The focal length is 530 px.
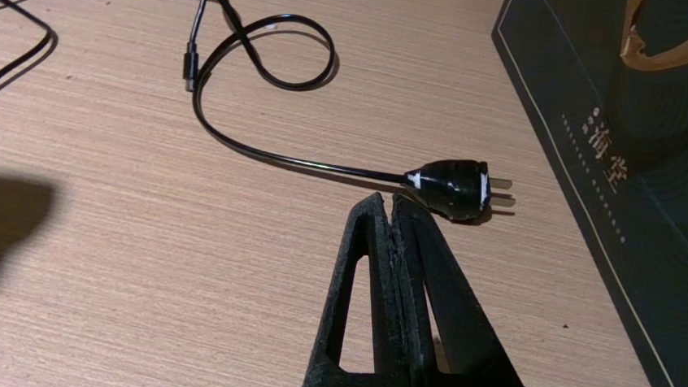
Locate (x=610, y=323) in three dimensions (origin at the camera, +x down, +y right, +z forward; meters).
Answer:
(0.064, 0.131, 0.254)

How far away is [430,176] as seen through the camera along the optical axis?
278 millimetres

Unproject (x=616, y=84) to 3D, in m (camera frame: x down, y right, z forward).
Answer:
(-0.053, 0.132, 0.259)

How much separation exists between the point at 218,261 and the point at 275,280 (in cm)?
3.0

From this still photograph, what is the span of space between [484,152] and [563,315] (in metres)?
0.104

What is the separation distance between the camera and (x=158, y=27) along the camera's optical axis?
356 millimetres

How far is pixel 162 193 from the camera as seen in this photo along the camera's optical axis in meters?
0.274

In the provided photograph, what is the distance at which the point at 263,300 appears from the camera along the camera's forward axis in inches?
9.55

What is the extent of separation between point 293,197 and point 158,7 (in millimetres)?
187

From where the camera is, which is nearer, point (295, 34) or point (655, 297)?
point (655, 297)

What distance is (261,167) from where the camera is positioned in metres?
0.290

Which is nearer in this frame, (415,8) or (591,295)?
(591,295)

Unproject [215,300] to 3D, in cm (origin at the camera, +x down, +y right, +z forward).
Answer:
(5.0, -6.0, 24.1)

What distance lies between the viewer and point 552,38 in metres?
0.308

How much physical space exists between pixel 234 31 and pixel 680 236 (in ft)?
0.948

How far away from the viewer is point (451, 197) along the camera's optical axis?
0.900 ft

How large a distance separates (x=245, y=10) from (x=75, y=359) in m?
0.259

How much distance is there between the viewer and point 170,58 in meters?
0.337

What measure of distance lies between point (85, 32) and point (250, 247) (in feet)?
0.655

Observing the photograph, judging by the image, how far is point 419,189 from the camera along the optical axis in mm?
281

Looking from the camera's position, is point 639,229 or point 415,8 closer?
point 639,229
